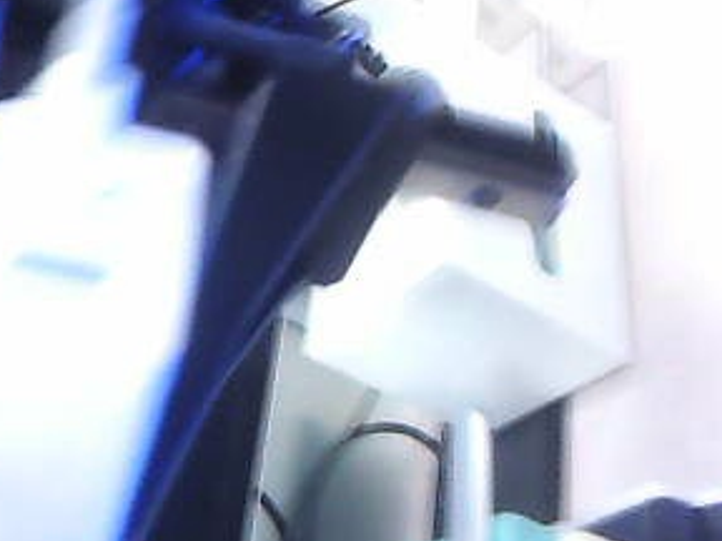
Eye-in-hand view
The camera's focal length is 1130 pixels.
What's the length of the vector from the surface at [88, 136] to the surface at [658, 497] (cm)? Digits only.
40.6

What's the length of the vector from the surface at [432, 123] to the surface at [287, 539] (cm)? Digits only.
49.1

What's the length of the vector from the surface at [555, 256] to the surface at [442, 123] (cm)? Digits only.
40.5

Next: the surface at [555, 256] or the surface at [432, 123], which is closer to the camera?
surface at [432, 123]

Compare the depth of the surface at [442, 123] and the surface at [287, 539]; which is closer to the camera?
surface at [442, 123]

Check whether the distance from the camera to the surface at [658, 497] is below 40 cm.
No

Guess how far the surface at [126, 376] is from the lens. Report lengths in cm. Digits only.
13.4

